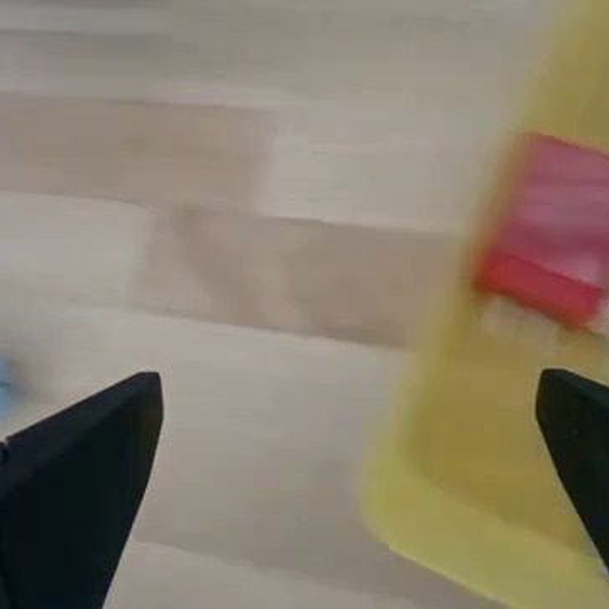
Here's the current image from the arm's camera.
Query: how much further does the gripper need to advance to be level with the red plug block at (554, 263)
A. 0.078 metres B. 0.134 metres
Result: A
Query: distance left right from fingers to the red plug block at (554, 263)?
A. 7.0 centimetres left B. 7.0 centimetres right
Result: B
